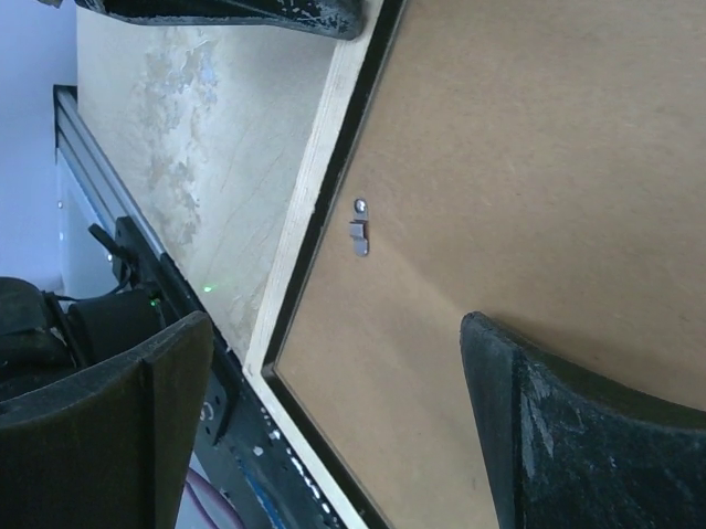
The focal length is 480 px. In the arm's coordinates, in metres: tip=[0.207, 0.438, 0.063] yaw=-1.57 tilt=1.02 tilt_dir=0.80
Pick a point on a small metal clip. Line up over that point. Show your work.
Small metal clip: pixel (360, 207)
Where the gripper would land: (420, 296)
Gap right in the picture ≈ -0.030 m
Gap up in the picture ≈ 0.030 m
Picture right, in the arm's axes = (cos(yaw), sin(yaw)) = (cos(-1.57), sin(-1.57)) = (0.001, -1.000)
Picture up, in the arm's axes = (-sin(yaw), cos(yaw)) = (1.000, 0.001)
Move = gap right × picture right + gap up × picture up = -0.030 × (0.001, -1.000) + 0.030 × (1.000, 0.001) = (0.030, 0.030) m
Goal = tip + move = (0.207, 0.438) + (0.030, 0.030) = (0.237, 0.468) m
Distance to move = √(0.030² + 0.030²) = 0.042 m
Lined up already (within 0.02 m)? 0.042 ≥ 0.02, so no
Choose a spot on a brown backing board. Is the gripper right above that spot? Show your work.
Brown backing board: pixel (575, 177)
Where the gripper would land: (420, 296)
Gap right in the picture ≈ 0.051 m
Gap up in the picture ≈ 0.046 m
Picture right, in the arm's axes = (cos(yaw), sin(yaw)) = (cos(-1.57), sin(-1.57)) = (0.001, -1.000)
Picture up, in the arm's axes = (-sin(yaw), cos(yaw)) = (1.000, 0.001)
Move = gap right × picture right + gap up × picture up = 0.051 × (0.001, -1.000) + 0.046 × (1.000, 0.001) = (0.046, -0.051) m
Goal = tip + move = (0.207, 0.438) + (0.046, -0.051) = (0.253, 0.387) m
Distance to move = √(0.046² + (-0.051)²) = 0.069 m
Lined up (within 0.02 m)? 0.069 ≥ 0.02, so no
